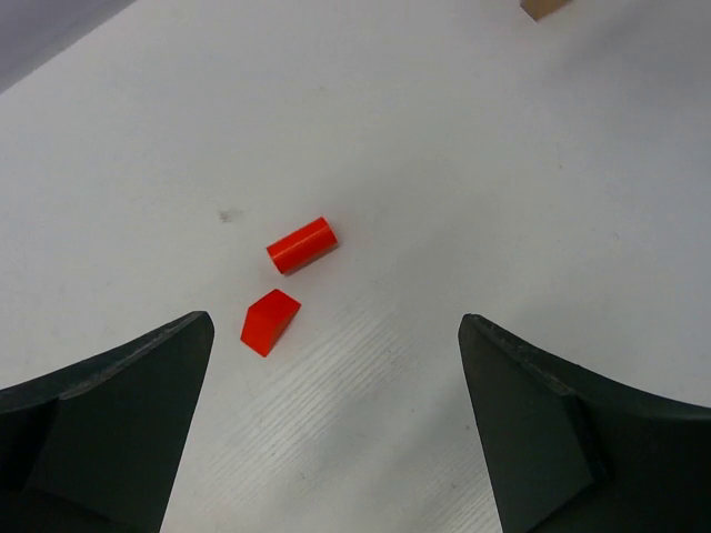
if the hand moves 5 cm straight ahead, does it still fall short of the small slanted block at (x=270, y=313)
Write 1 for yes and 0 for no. 1
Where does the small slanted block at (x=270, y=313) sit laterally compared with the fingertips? Left 5 cm.
